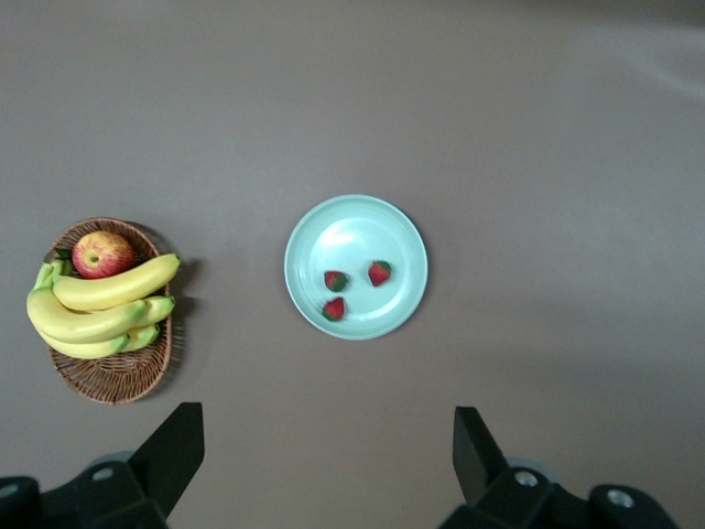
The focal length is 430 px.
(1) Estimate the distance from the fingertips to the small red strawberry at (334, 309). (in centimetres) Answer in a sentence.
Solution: The small red strawberry at (334, 309) is 43.0 cm away.
